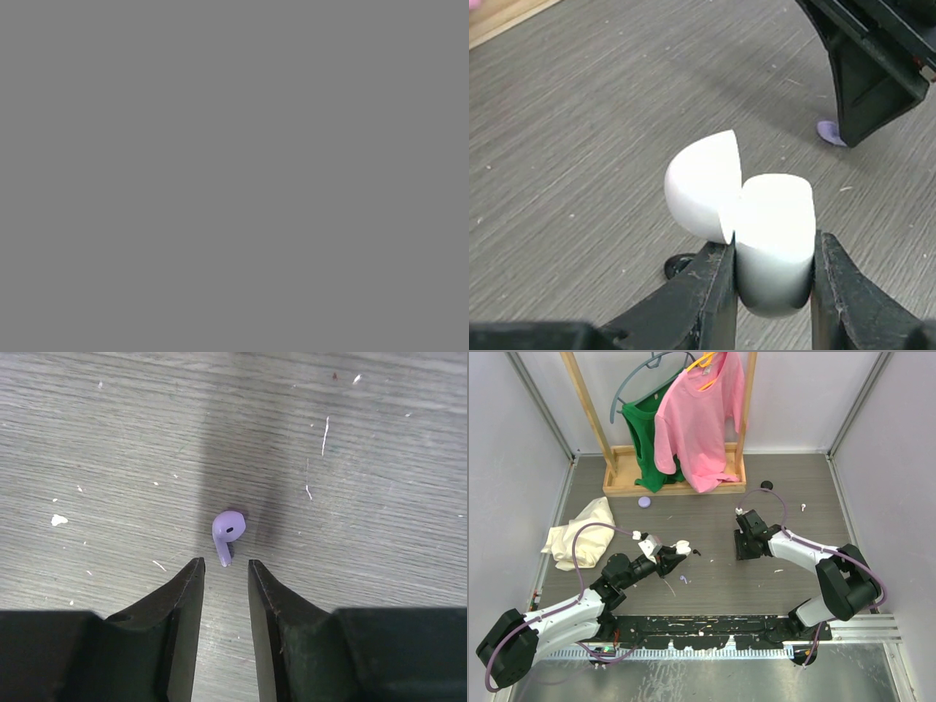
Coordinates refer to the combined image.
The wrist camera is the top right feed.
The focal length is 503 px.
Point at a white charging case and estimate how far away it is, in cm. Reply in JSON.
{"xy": [775, 234], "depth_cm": 11.9}
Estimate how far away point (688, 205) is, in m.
0.123
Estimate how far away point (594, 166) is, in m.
0.339
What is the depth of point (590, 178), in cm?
33.3
